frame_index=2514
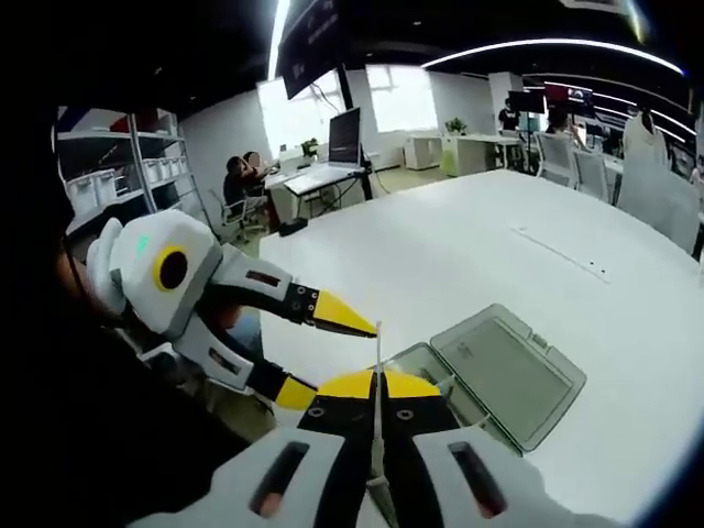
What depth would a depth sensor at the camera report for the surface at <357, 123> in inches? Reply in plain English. The camera sees the surface at <357, 123> at a depth of 29.1 inches.
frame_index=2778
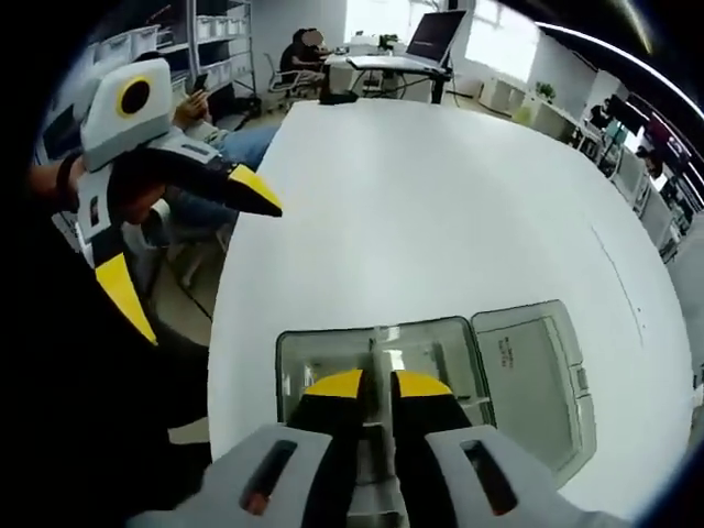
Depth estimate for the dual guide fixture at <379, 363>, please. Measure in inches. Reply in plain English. The distance between the lens and the dual guide fixture at <379, 363> is 6.3 inches.
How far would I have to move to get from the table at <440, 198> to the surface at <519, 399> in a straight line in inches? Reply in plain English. The real-world distance between the table at <440, 198> and the surface at <519, 399> is approximately 9.4 inches.
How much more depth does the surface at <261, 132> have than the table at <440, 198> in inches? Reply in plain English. Behind the table at <440, 198>, at a greater camera distance, sits the surface at <261, 132>, by 19.4 inches.
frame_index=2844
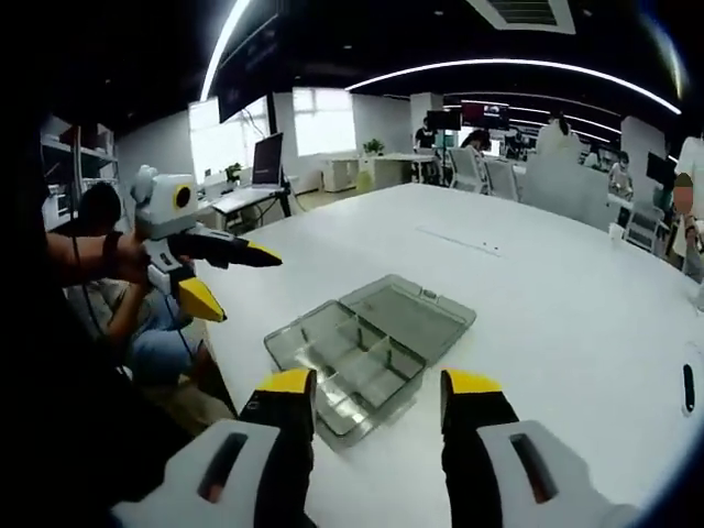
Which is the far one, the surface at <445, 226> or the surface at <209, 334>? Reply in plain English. In this photo, of the surface at <445, 226> and the surface at <209, 334>, the more distant one is the surface at <445, 226>.
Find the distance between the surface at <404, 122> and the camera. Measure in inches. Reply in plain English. The distance between the lens and the surface at <404, 122> is 229.9 inches.
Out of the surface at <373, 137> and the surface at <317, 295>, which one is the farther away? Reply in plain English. Of the surface at <373, 137> and the surface at <317, 295>, the more distant from the viewpoint is the surface at <373, 137>.
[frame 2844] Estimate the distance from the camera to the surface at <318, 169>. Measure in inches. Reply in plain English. The image puts the surface at <318, 169> at a depth of 192.7 inches.
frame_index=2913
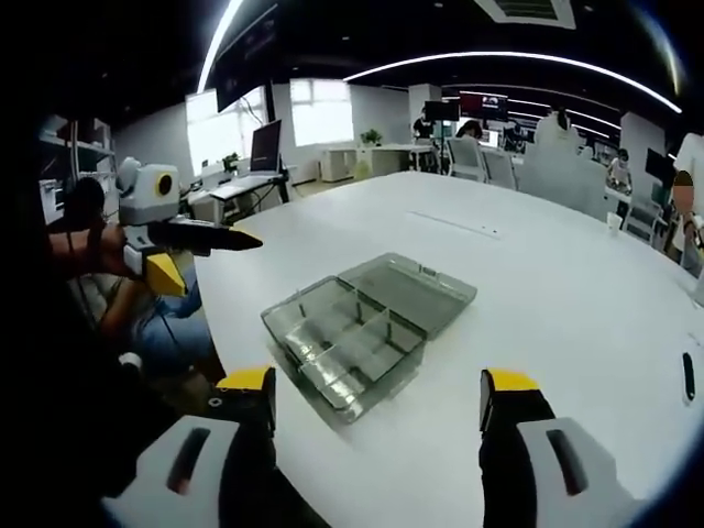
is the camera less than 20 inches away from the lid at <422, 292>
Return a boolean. True
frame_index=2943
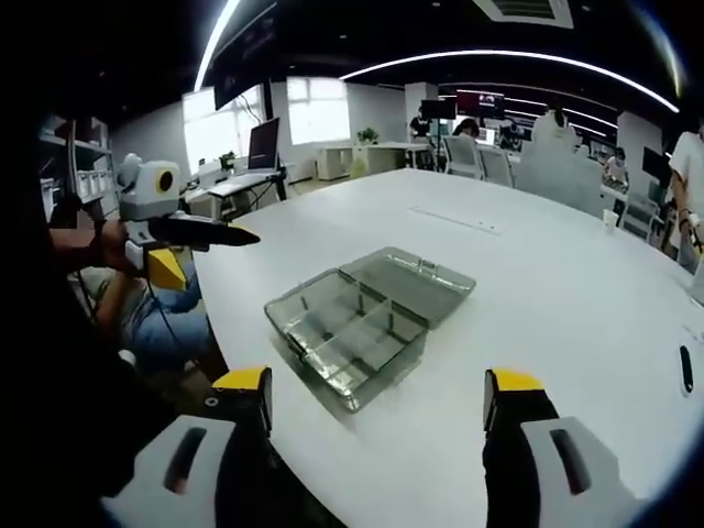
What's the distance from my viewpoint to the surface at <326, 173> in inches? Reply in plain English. Relative to the camera, the surface at <326, 173> sits at a depth of 182.6 inches.
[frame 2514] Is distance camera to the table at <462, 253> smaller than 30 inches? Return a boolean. True
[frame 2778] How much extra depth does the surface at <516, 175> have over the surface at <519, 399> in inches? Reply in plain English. Relative to the camera, the surface at <516, 175> is deeper than the surface at <519, 399> by 8.4 inches.
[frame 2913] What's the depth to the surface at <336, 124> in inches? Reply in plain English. In camera coordinates, the surface at <336, 124> has a depth of 186.4 inches.
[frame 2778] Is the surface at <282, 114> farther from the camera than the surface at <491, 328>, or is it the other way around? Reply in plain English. Depth comparison of the surface at <282, 114> and the surface at <491, 328>: the farther is the surface at <282, 114>.
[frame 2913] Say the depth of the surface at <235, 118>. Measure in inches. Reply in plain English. From where the picture was taken, the surface at <235, 118> is about 128.5 inches away.
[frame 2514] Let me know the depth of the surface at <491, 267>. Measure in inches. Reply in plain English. The surface at <491, 267> lies at roughly 15.1 inches from the camera.
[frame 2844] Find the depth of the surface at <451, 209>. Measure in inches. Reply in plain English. Seen from the camera, the surface at <451, 209> lies at a depth of 32.3 inches.
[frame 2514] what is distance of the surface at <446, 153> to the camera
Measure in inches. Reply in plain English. The surface at <446, 153> is at a depth of 149.3 inches.
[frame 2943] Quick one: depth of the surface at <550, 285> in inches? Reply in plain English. Looking through the camera, the surface at <550, 285> is about 12.5 inches away.
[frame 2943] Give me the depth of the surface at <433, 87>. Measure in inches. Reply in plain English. The surface at <433, 87> has a depth from the camera of 187.8 inches.
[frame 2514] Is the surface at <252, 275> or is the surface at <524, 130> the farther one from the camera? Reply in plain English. Comparing the surface at <524, 130> and the surface at <252, 275>, the more distant object is the surface at <524, 130>.
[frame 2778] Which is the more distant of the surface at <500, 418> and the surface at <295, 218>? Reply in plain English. In terms of distance to the camera, between the surface at <500, 418> and the surface at <295, 218> the larger belongs to the surface at <295, 218>.
